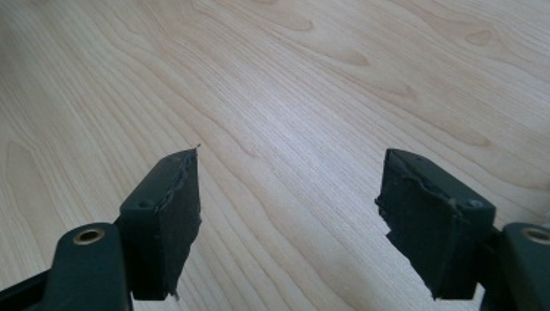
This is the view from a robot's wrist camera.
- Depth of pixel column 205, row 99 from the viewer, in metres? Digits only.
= 0.219
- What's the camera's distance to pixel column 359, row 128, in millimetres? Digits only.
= 189
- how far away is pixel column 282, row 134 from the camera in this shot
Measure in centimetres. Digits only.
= 19.7
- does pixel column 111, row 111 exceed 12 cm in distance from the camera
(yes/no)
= yes
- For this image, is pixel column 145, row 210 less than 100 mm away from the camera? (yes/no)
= yes
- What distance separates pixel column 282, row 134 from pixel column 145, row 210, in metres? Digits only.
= 0.135
